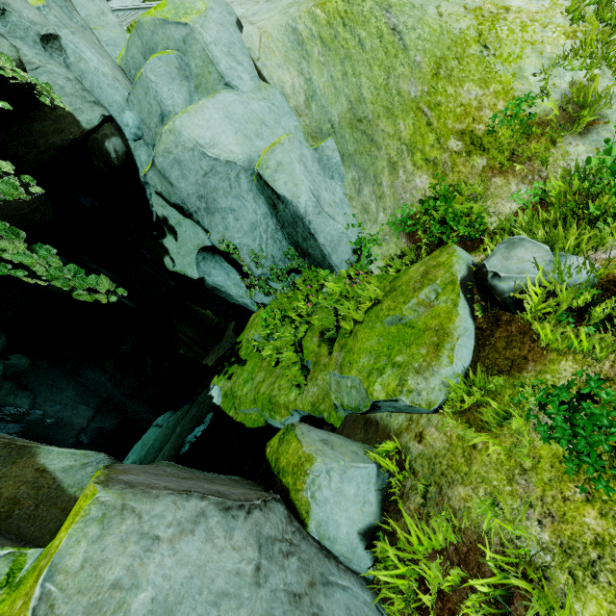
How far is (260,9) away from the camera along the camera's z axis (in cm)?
685

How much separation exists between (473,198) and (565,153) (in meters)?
1.29

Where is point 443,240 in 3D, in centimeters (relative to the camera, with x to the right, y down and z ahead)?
(218, -110, 497)

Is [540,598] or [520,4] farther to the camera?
[520,4]

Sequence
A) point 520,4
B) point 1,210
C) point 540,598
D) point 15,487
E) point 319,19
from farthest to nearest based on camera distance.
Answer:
1. point 319,19
2. point 520,4
3. point 1,210
4. point 15,487
5. point 540,598

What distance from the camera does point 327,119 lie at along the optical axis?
6461 mm

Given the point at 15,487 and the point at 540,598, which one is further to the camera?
the point at 15,487

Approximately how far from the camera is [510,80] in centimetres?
491

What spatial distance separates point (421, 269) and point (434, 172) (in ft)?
7.60

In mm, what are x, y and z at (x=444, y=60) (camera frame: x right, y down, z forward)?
(2309, -4203, 5223)

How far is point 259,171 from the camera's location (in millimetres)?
5973

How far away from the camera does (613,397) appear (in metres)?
2.28

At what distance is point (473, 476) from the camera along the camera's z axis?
2.62m

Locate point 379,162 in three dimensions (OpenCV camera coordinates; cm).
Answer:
(142, -289, 611)

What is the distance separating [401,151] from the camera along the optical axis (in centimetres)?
579

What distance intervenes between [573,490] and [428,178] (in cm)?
505

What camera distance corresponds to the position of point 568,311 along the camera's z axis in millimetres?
2906

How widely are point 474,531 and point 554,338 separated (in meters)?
1.69

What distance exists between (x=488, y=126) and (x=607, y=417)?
4766mm

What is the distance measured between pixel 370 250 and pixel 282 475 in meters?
4.84

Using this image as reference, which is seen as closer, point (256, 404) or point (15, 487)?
point (15, 487)

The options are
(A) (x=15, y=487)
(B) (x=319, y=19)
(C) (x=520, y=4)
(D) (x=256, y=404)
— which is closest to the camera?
(A) (x=15, y=487)

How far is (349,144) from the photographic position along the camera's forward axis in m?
6.39
